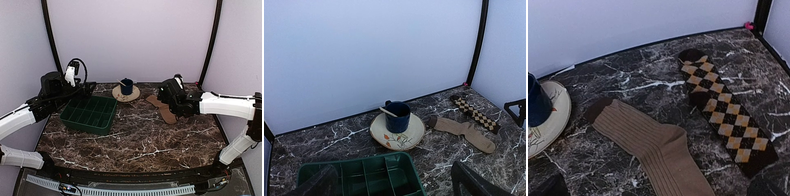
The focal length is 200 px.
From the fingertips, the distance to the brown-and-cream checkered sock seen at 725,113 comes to 11.8 inches.
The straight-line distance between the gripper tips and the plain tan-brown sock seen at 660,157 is 9.6 inches.
